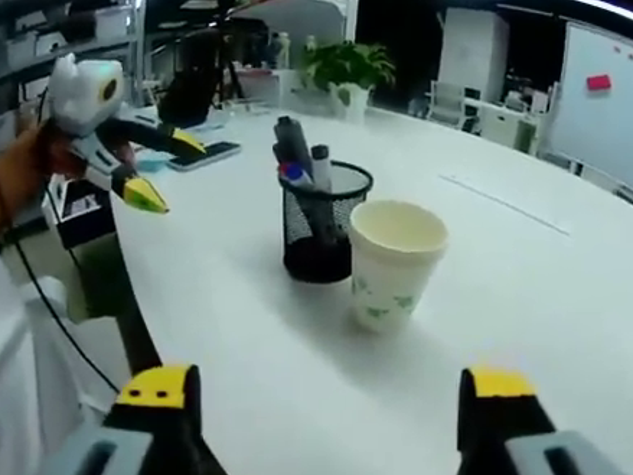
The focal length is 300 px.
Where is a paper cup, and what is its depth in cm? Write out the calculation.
Pixel: (397, 236)
Edge pixels: (398, 201), (398, 327)
Size in the image = 327 - 201 = 126 px
Real size ≈ 10.2 cm
Depth = focal length · real size / size in the image = 300 · 10.2 / 126 = 24.3 cm
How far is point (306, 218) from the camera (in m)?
0.265
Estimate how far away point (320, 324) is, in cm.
25.0
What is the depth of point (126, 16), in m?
1.403
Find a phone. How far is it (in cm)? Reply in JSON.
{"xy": [221, 149], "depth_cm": 62.2}
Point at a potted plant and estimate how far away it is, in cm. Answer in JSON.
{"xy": [342, 70], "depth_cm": 96.7}
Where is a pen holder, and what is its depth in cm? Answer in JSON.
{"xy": [316, 217], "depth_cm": 26.2}
